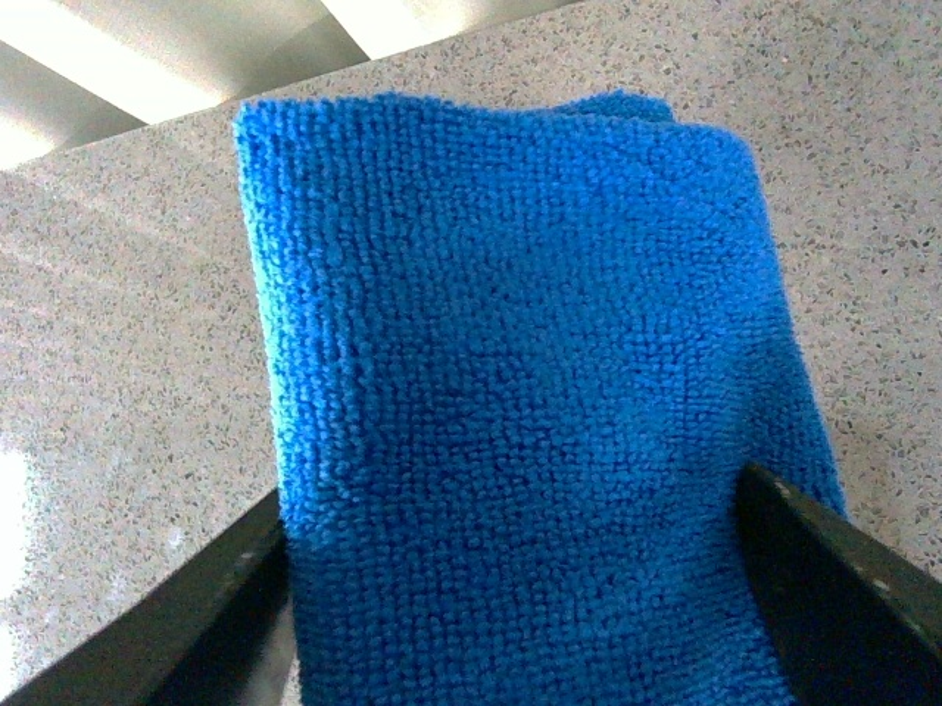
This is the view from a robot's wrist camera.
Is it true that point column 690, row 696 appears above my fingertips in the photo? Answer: no
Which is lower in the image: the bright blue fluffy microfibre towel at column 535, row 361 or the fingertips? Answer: the fingertips
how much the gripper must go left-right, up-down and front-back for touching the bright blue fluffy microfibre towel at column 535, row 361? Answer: 0.0 cm right, then 2.7 cm up, then 0.4 cm back
